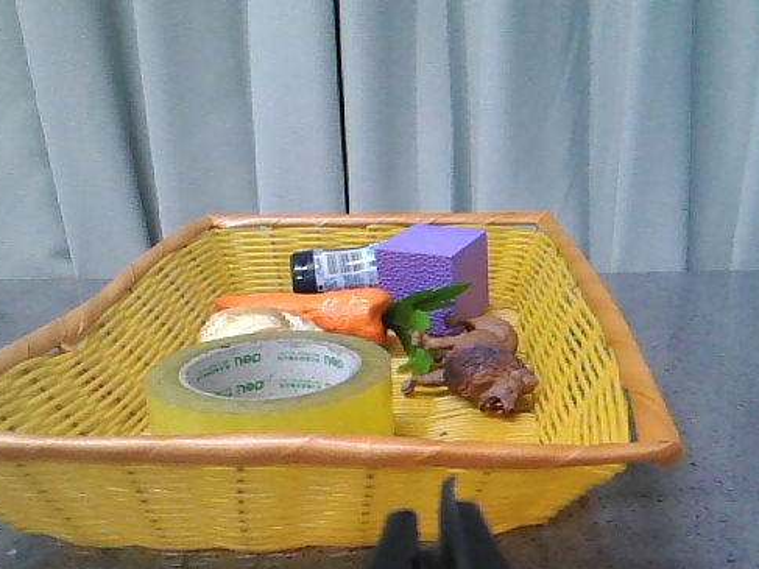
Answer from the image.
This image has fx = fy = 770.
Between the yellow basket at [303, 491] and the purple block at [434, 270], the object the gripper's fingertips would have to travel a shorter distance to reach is the yellow basket.
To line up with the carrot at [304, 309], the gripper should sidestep left.
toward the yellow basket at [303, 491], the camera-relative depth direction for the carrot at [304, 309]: closer
